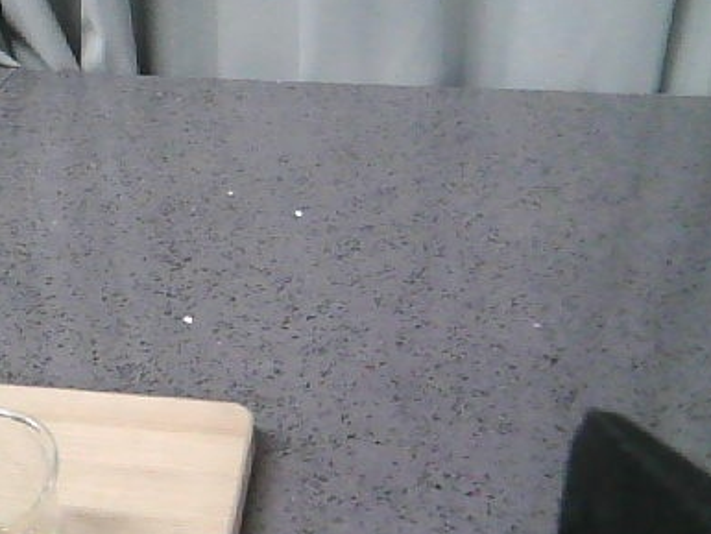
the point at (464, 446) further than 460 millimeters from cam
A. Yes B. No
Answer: B. No
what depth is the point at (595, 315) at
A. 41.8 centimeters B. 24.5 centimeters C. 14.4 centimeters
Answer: A. 41.8 centimeters
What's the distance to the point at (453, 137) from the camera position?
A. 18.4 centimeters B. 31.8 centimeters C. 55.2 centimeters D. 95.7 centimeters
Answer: C. 55.2 centimeters
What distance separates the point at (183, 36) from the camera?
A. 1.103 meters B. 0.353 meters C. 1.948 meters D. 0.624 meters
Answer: D. 0.624 meters
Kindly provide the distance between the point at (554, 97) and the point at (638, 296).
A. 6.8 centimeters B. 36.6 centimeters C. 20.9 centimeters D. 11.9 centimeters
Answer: C. 20.9 centimeters
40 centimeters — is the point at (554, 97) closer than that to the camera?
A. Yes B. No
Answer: B. No
